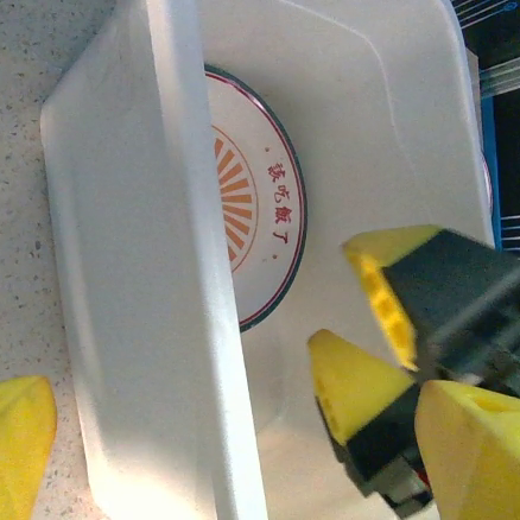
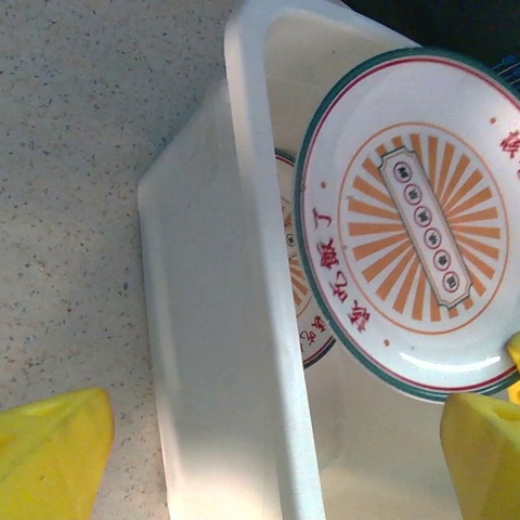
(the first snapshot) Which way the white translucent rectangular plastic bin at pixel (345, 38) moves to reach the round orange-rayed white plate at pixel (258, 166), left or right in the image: left.
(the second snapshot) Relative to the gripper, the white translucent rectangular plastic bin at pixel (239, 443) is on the left.
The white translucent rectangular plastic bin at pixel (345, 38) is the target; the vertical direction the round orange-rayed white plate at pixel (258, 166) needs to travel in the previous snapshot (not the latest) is up.
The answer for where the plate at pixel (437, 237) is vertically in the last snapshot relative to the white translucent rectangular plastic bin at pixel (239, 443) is up.
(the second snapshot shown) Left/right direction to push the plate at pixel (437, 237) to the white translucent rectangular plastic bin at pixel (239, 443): left.
